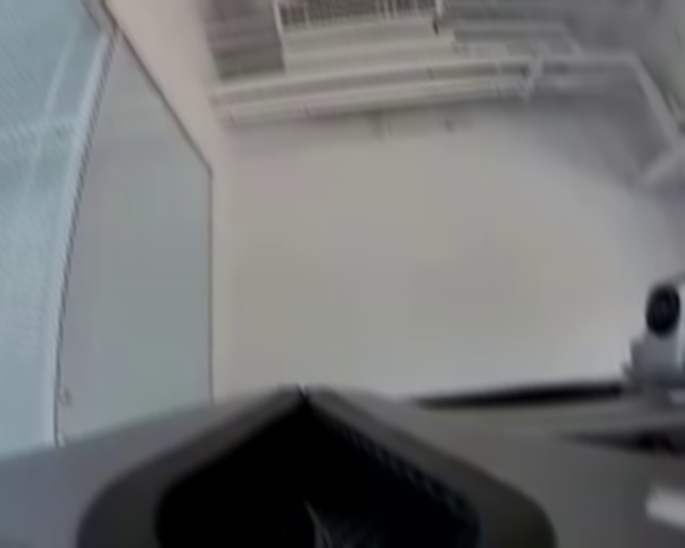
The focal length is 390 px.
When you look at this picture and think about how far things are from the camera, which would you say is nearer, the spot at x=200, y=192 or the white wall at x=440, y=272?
the spot at x=200, y=192
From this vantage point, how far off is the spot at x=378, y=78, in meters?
2.25m
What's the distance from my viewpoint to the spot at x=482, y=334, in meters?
2.30m
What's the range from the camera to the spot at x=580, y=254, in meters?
2.41m
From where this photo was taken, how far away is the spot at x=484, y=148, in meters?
2.61m
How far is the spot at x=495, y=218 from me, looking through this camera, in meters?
2.47m
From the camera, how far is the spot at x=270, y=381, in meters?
2.19m
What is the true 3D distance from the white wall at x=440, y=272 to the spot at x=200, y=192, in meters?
1.49m
